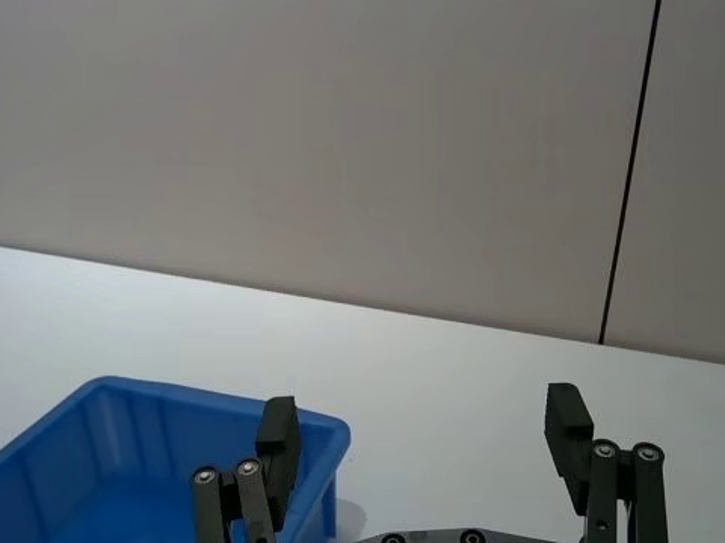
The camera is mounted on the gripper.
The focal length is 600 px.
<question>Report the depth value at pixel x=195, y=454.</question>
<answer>approx. 15.3 inches</answer>
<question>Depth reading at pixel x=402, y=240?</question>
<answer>approx. 23.2 inches</answer>
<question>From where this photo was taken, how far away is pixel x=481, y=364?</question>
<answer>approx. 20.5 inches</answer>
